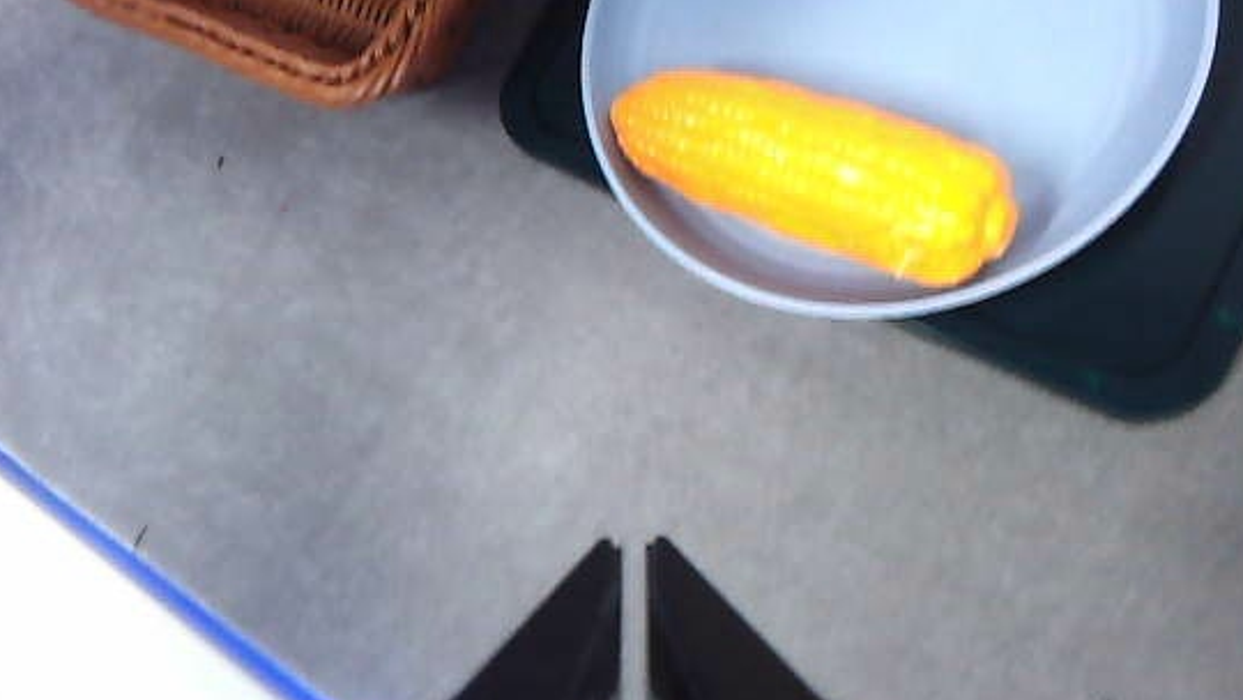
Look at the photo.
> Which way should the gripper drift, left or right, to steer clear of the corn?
left
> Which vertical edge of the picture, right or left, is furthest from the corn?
left
